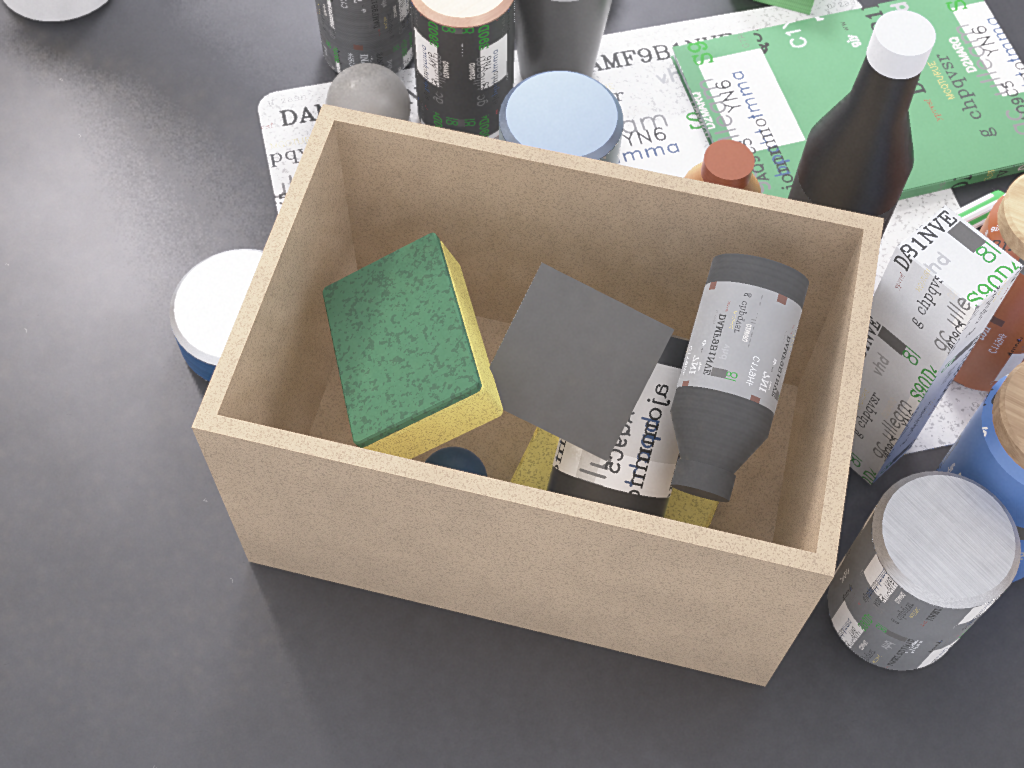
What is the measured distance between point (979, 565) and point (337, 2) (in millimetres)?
530

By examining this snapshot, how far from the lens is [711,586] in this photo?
2.103 feet

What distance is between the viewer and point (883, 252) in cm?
88.7

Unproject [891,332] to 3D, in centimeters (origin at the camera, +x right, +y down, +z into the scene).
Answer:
(19.5, -2.6, 69.5)

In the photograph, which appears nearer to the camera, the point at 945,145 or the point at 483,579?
the point at 483,579

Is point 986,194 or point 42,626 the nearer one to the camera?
point 42,626

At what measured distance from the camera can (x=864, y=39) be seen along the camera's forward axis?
96.3 centimetres

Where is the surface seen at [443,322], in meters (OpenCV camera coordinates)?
(-0.034, -0.031, 0.679)

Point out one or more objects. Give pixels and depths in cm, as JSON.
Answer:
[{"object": "bottle", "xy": [733, 370], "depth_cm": 65.8}, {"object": "box", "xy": [923, 332], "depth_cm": 67.4}]

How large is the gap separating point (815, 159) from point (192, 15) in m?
0.485

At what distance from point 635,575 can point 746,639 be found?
0.265 feet

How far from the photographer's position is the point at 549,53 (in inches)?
35.52

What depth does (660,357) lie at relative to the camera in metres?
0.693

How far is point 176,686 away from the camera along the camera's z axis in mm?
742

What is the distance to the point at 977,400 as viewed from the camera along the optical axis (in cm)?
83.5

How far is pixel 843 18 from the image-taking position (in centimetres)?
97.3

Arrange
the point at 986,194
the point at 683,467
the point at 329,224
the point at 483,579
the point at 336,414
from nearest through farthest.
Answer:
1. the point at 683,467
2. the point at 483,579
3. the point at 329,224
4. the point at 336,414
5. the point at 986,194

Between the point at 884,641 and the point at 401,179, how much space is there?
36.2 centimetres
